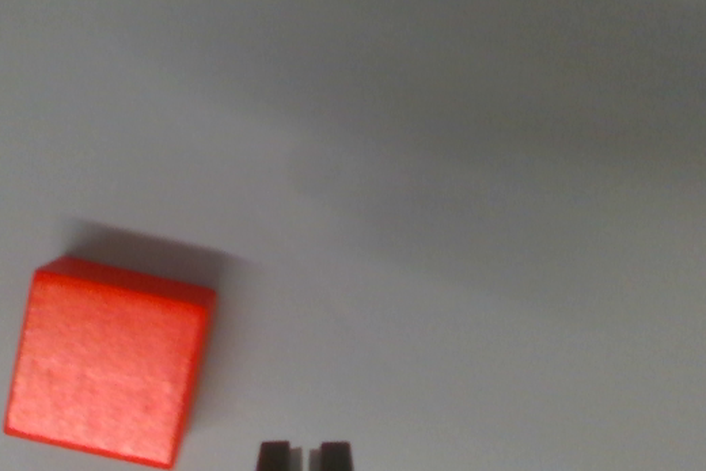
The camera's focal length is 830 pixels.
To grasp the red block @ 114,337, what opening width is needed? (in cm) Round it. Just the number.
4
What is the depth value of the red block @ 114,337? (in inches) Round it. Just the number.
8
